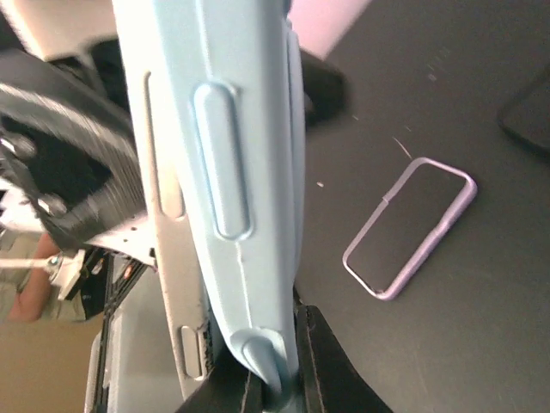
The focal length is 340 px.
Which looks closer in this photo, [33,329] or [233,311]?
[233,311]

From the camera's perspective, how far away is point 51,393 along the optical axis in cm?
135.2

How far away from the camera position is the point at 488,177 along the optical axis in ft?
1.051

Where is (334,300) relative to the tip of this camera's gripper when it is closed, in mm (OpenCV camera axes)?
(72, 76, 301)

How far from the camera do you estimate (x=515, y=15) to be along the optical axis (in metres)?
0.373

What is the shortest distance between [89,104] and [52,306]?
1627mm

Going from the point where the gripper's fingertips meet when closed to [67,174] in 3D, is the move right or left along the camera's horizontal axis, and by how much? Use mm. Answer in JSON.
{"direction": "left", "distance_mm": 70}

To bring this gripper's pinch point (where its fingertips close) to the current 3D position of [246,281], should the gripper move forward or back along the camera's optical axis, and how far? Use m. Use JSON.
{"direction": "back", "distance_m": 0.038}

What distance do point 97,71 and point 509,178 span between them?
337 mm

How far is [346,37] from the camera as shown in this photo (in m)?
0.621

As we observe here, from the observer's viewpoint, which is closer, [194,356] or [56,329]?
[194,356]

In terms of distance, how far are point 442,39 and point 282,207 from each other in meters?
0.500

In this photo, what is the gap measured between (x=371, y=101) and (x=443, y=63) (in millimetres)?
104

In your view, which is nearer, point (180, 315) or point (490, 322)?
point (180, 315)

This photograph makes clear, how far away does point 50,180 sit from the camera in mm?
110

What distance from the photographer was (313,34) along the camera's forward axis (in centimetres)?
67.7

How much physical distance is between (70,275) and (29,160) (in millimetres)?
1451

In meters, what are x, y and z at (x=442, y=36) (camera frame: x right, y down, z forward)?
(0.226, -0.227, 0.442)

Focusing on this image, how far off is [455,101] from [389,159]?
9.6 cm

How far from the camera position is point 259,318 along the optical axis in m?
0.061

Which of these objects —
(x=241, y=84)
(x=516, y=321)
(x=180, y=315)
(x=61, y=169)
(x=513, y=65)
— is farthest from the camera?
(x=513, y=65)

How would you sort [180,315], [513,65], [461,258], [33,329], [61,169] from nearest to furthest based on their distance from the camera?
[180,315] < [61,169] < [461,258] < [513,65] < [33,329]

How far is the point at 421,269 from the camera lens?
0.333m

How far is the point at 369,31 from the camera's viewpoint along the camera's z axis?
1.887 ft

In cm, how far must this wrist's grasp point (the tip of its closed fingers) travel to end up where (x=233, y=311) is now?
3.9

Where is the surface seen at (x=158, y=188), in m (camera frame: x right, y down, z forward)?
(-0.021, -0.003, 0.062)

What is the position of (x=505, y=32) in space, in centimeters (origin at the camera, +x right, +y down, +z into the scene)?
(26.2, -19.6, 37.3)
